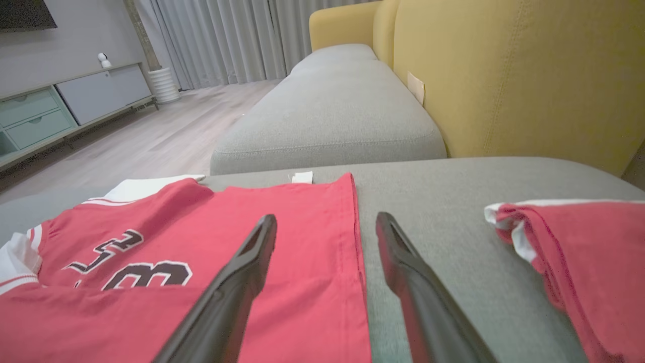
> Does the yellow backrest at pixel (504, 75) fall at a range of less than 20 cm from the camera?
no
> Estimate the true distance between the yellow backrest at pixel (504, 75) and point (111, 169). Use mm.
1932 mm
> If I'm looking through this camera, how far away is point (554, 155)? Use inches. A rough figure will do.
17 in
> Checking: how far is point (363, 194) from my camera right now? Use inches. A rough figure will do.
11 in
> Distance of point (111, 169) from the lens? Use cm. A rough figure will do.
149 cm
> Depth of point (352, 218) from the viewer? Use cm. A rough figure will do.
24 cm
